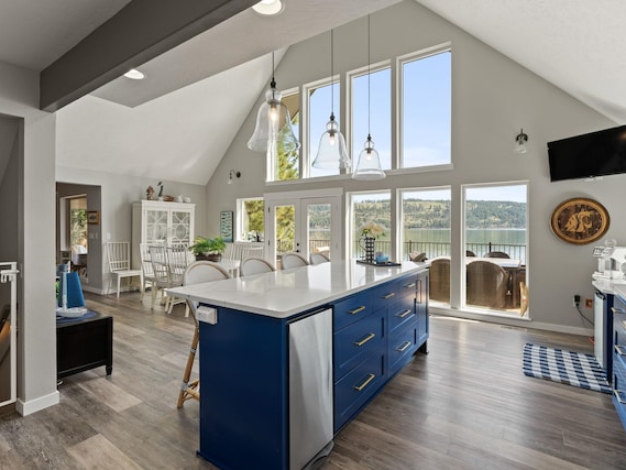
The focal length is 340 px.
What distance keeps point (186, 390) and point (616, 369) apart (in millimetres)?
2803

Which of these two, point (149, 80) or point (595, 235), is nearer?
point (149, 80)

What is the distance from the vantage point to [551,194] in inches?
163

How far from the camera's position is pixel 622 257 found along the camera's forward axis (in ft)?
10.0

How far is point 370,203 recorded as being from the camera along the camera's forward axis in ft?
18.8

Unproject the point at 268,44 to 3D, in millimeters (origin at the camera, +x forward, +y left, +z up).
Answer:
(1990, 259, 1124)

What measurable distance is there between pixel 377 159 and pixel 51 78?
270 centimetres

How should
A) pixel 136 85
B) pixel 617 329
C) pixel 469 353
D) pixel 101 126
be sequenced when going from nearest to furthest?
pixel 617 329
pixel 136 85
pixel 469 353
pixel 101 126

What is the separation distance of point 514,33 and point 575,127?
1.38 metres

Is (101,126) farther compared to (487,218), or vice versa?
(101,126)

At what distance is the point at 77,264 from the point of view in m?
7.53

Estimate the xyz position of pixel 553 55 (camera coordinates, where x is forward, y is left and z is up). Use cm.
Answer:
(336, -241, 180)

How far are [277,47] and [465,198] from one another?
373 centimetres

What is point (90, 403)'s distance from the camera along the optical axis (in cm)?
243

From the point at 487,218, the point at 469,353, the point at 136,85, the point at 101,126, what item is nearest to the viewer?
the point at 136,85

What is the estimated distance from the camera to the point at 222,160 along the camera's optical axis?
7827 mm

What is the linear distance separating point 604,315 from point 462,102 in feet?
10.6

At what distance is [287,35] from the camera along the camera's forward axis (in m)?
1.88

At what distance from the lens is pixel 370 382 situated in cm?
227

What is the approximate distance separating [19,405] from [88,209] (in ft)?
17.0

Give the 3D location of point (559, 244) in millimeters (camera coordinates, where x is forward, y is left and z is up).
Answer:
(4121, -3027, -120)

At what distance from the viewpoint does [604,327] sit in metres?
2.84

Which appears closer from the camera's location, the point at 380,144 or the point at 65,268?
the point at 65,268
